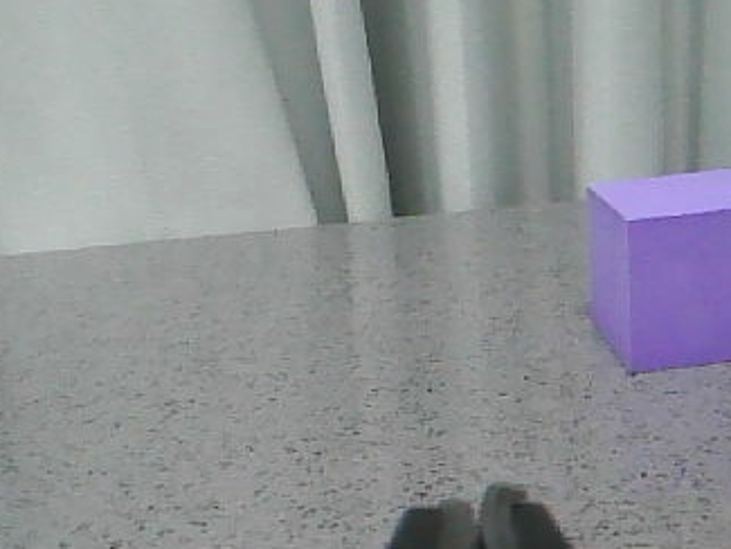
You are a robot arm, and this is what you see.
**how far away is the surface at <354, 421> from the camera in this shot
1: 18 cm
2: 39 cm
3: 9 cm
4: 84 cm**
2

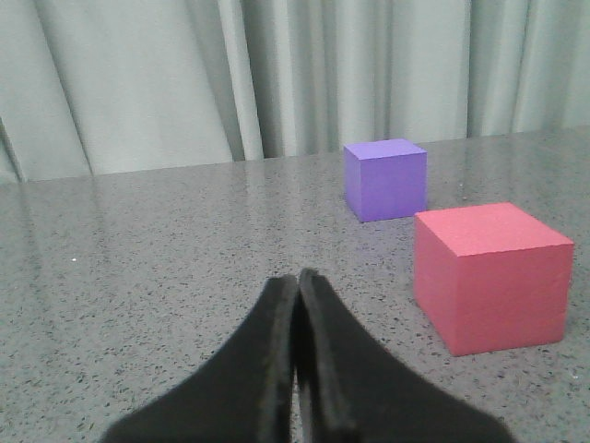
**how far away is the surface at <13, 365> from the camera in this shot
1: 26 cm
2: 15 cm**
1

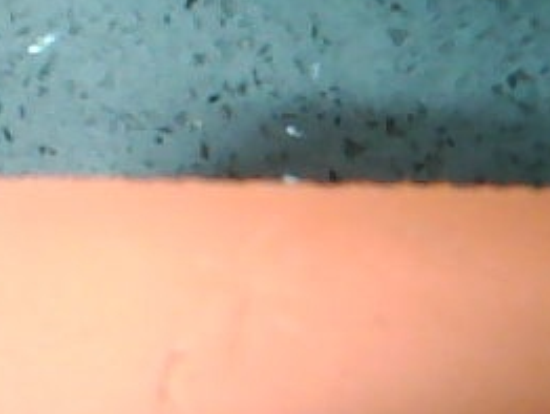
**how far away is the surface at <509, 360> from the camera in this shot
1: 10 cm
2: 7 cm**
1

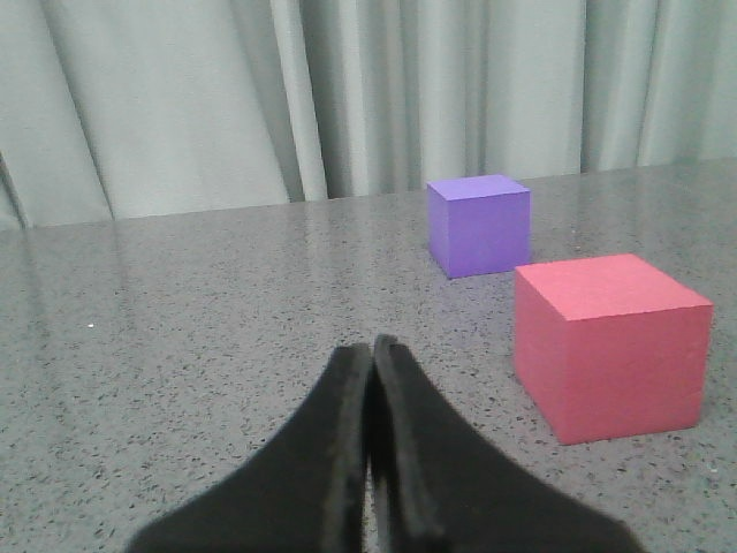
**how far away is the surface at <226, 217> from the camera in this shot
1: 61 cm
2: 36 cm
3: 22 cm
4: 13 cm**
1

